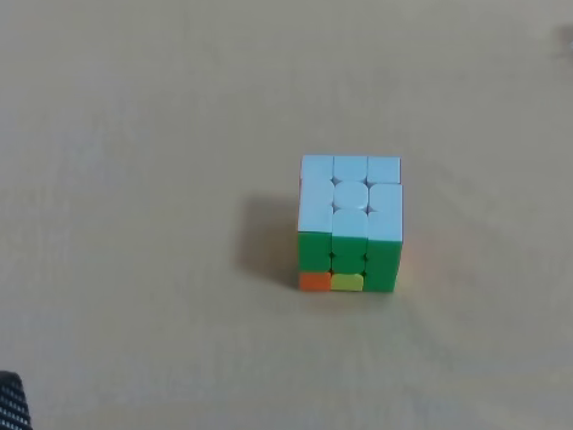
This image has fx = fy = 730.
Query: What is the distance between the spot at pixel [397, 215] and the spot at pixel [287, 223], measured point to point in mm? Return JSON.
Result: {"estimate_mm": 76}
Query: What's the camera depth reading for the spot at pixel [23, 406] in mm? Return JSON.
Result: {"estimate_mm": 118}
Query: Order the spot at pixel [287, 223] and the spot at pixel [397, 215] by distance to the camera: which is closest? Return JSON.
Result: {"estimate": "spot at pixel [397, 215]"}
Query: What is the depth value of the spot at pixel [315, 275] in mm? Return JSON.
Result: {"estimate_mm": 342}
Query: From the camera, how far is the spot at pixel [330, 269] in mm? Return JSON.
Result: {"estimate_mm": 338}
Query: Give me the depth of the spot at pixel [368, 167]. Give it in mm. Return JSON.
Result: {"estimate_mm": 338}
